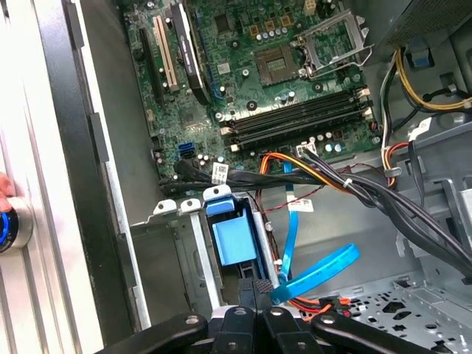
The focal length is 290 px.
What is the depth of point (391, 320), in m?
0.246
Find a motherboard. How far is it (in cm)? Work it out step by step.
Position in the image: (245, 79)
Edges: (141, 96), (364, 62)
Apparent size = √((364 - 141)² + (96 - 62)²) = 226 px
Real size ≈ 24.7 cm
Depth = focal length · real size / apparent size = 290 · 24.7 / 226 = 31.7 cm
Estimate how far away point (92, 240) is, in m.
0.168
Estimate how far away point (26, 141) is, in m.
0.368
